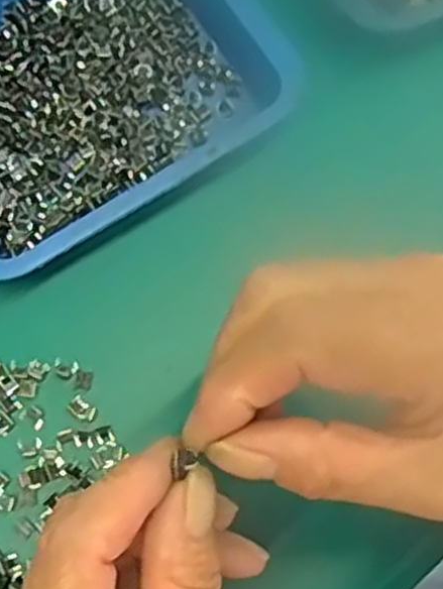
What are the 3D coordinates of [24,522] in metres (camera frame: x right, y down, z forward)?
(-0.074, 0.086, 0.292)

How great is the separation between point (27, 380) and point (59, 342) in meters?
0.02

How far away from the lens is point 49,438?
0.988ft

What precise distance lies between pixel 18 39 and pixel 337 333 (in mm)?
218

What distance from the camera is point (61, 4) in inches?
13.63

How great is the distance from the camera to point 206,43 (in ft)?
1.15

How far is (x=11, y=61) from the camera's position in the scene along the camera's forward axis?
1.098 ft

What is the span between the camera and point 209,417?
0.20m

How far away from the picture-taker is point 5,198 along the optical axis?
32.2 centimetres

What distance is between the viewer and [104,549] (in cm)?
18.6

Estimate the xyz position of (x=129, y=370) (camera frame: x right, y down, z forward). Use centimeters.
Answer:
(-3.7, 3.1, 31.9)

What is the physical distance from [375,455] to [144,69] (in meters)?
0.21

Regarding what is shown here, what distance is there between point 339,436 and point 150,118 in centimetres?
18.2

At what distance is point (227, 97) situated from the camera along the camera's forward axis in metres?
0.35

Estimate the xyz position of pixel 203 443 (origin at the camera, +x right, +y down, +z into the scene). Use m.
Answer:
(-0.005, 0.038, 0.203)

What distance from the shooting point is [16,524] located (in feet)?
0.96
